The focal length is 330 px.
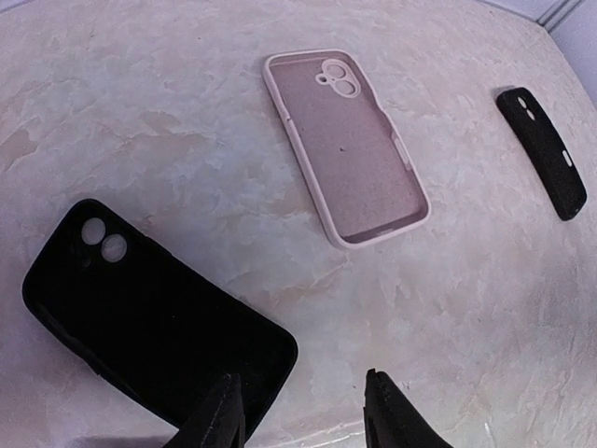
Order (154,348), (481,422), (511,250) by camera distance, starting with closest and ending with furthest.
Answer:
1. (154,348)
2. (481,422)
3. (511,250)

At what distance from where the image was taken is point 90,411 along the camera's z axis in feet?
0.45

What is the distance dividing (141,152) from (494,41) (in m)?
0.44

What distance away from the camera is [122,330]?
0.15 m

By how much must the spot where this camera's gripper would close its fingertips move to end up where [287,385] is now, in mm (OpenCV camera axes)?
(-8, 39, 74)

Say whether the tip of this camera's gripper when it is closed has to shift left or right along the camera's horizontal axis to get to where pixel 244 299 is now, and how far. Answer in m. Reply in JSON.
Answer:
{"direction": "left", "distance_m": 0.031}

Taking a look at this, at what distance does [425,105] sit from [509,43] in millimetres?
262

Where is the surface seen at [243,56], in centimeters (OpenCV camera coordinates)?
(-4.3, -12.8, 22.7)

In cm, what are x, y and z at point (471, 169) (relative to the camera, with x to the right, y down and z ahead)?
(14.3, -4.6, 24.7)

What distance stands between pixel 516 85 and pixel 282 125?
0.31m

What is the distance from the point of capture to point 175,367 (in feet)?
0.51

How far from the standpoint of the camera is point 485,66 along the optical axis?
30.7 centimetres

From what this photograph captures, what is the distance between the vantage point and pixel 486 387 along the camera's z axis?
19.3 centimetres

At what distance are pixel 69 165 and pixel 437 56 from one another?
335 millimetres

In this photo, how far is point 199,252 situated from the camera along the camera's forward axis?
7.04 inches

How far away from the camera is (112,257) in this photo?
0.536 ft

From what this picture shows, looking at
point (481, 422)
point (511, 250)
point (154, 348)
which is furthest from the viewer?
point (511, 250)

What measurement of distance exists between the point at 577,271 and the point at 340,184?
0.28m

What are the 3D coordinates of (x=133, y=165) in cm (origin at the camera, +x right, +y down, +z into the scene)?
(-10.2, -3.6, 18.4)

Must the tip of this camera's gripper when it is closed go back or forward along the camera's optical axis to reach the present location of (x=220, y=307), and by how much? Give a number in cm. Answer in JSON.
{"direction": "forward", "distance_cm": 7.4}

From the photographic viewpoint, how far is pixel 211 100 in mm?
209

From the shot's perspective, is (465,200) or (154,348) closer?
(154,348)

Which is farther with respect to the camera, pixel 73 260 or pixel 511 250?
pixel 511 250

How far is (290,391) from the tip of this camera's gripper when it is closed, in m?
0.08

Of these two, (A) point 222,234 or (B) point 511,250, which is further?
(B) point 511,250

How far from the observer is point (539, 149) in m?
0.27

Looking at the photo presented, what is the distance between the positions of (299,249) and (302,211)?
0.02 metres
